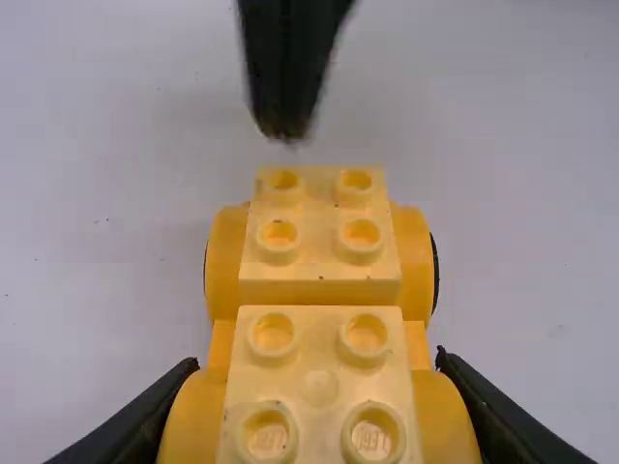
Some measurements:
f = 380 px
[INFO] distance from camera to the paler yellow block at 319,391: 61 millimeters
